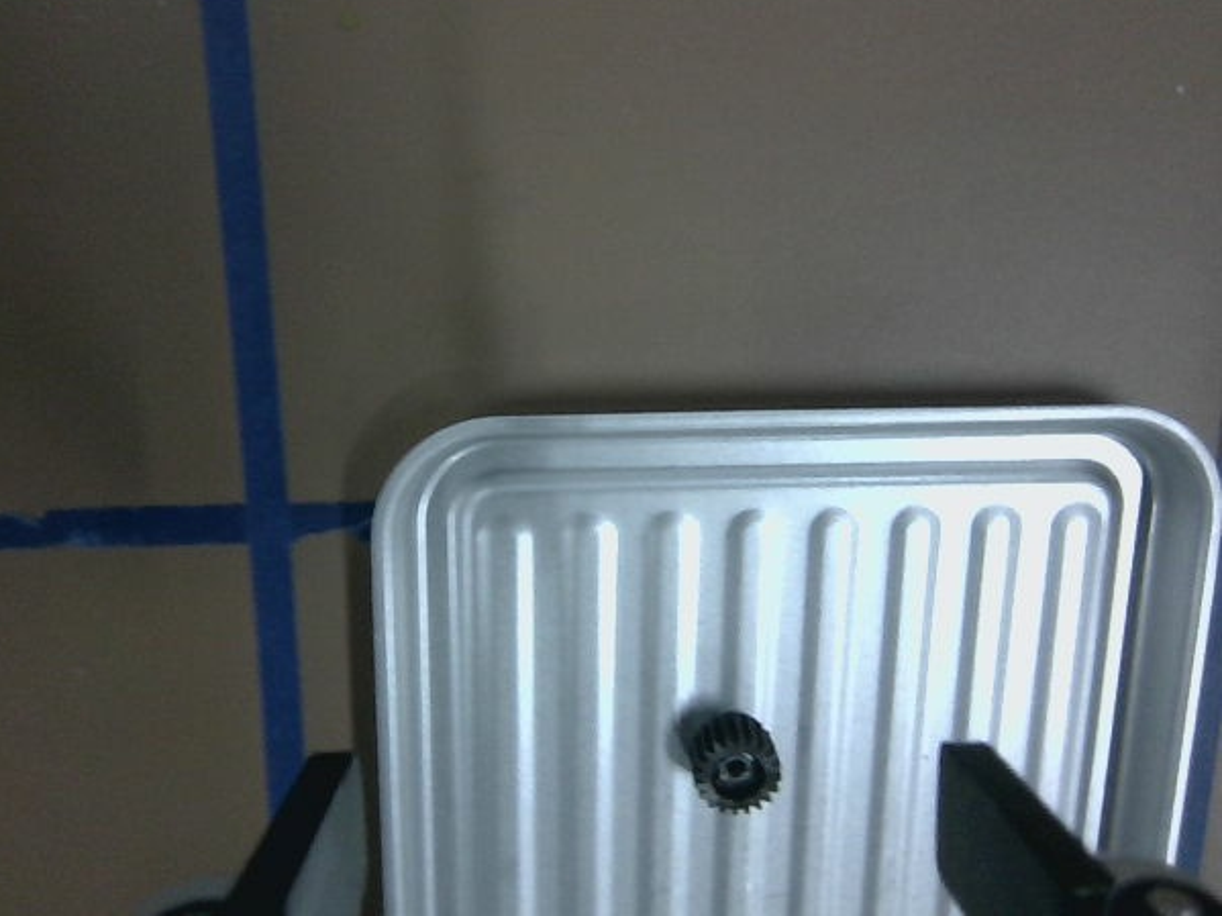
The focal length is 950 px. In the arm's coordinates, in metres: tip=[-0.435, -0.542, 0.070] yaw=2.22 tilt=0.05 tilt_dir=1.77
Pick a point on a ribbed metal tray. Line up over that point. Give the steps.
Ribbed metal tray: at (888, 584)
Going straight down, the gripper lands at: (608, 620)
Gap right in the picture ≈ 0.070 m
Gap up in the picture ≈ 0.006 m
Picture right, in the arm's axes = (cos(yaw), sin(yaw)) = (cos(2.22), sin(2.22)) = (-0.605, 0.797)
Picture up, in the arm's axes = (-sin(yaw), cos(yaw)) = (-0.797, -0.605)
Move = gap right * picture right + gap up * picture up = 0.070 * (-0.605, 0.797) + 0.006 * (-0.797, -0.605) = (-0.047, 0.052) m
Target = tip + move = (-0.435, -0.542) + (-0.047, 0.052) = (-0.482, -0.490) m
Distance to move = sqrt((-0.047)^2 + 0.052^2) = 0.070 m
Lined up before moving (within 0.02 m)? 0.070 >= 0.02, so no
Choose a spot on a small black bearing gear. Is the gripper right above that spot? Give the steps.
Small black bearing gear: at (729, 751)
Going straight down, the gripper lands at: (608, 620)
Gap right in the picture ≈ 0.028 m
Gap up in the picture ≈ -0.030 m
Picture right, in the arm's axes = (cos(yaw), sin(yaw)) = (cos(2.22), sin(2.22)) = (-0.605, 0.797)
Picture up, in the arm's axes = (-sin(yaw), cos(yaw)) = (-0.797, -0.605)
Move = gap right * picture right + gap up * picture up = 0.028 * (-0.605, 0.797) + (-0.030) * (-0.797, -0.605) = (0.007, 0.040) m
Target = tip + move = (-0.435, -0.542) + (0.007, 0.040) = (-0.428, -0.502) m
Distance to move = sqrt(0.007^2 + 0.040^2) = 0.041 m
Lined up (within 0.02 m)? 0.041 >= 0.02, so no
